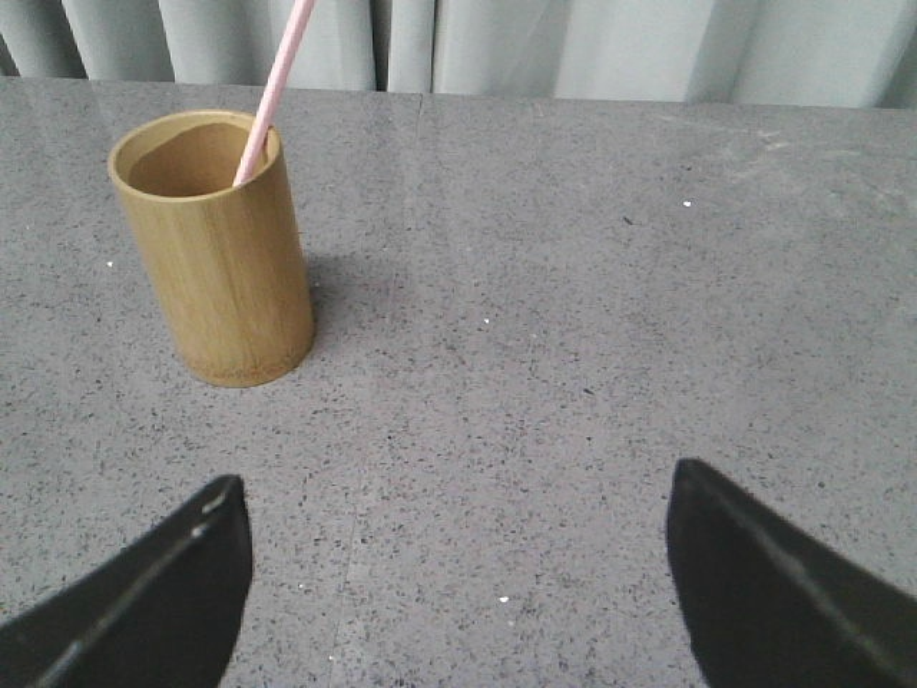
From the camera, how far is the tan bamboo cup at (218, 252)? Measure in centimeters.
Looks like 32.9 centimeters.
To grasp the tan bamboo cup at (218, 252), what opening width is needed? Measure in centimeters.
Somewhere near 7.5 centimeters.
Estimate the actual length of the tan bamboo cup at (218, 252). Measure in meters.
It's about 0.147 meters long.
